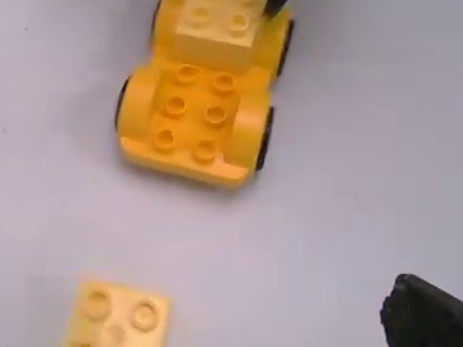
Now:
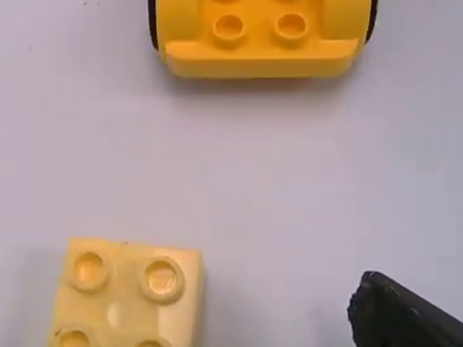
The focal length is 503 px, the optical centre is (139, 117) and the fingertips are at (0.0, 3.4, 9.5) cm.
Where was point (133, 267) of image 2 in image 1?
[126, 305]
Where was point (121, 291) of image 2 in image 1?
[117, 320]
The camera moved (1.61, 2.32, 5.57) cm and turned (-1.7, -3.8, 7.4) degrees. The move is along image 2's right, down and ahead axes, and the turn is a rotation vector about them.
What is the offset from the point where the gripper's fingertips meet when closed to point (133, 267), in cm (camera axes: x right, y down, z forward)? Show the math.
Match in image 1: (126, 305)
Lens distortion: small
Without the rotation = (126, 305) rotated by (1.7, 3.8, -7.4) degrees = (182, 287)
Parallax in x = 182 - 133 = 49 px
Pixels from centre = 182 - 139 = 43 px
Depth = (focal length × move right - pixels from centre × move ahead) / parallax = (503 × 1.61 - 43 × 5.57) / 49 = (809.83 - 239.51) / 49 = 570.32 / 49 = 11.6 cm
Right of the camera = (x - centre x) × depth / focal length = (133 - 139) × 11.6 / 503 = -0.1 cm
Down from the camera = (y - centre y) × depth / focal length = (267 - 117) × 11.6 / 503 = 3.5 cm
Offset = (right, down, depth) - fingertips = (-0.1, 3.5, 11.6) - (0.0, 3.4, 9.5) = (-0.1, 0.1, 2.1) cm
Between the fingers? no
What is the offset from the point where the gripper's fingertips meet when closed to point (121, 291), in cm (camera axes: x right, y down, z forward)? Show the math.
Match in image 1: (117, 320)
Lens distortion: small
Without the rotation = (117, 320) rotated by (1.7, 3.8, -7.4) degrees = (175, 302)
Parallax in x = 175 - 121 = 54 px
Pixels from centre = 175 - 139 = 36 px
Depth = (focal length × move right - pixels from centre × move ahead) / parallax = (503 × 1.61 - 36 × 5.57) / 54 = (809.83 - 200.52) / 54 = 609.31 / 54 = 11.3 cm
Right of the camera = (x - centre x) × depth / focal length = (121 - 139) × 11.3 / 503 = -0.4 cm
Down from the camera = (y - centre y) × depth / focal length = (291 - 117) × 11.3 / 503 = 3.9 cm
Offset = (right, down, depth) - fingertips = (-0.4, 3.9, 11.3) - (0.0, 3.4, 9.5) = (-0.4, 0.5, 1.8) cm
Between the fingers? maybe
